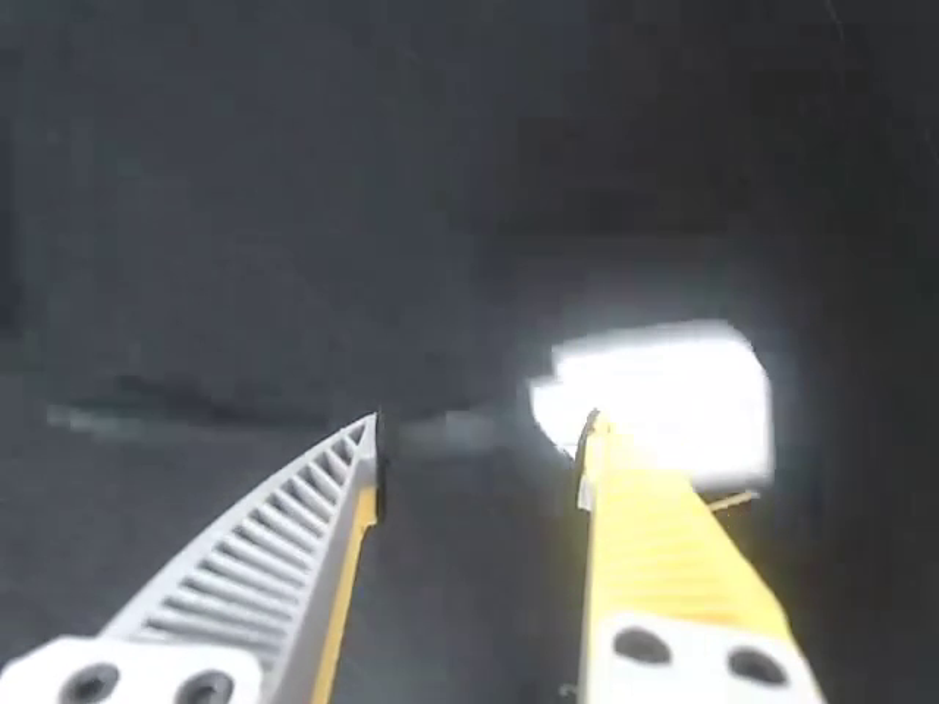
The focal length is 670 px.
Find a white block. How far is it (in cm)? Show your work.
Pixel: (660, 396)
Edge pixels: (532, 410), (771, 403)
Span in the image = sqrt((771 - 532)^2 + (410 - 403)^2) = 239 px
Actual span: about 6.7 cm
Depth = focal length * actual span / span in the image = 670 * 6.7 / 239 = 18.8 cm
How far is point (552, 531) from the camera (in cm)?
19.8
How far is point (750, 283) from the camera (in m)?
0.181
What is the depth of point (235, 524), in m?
0.095
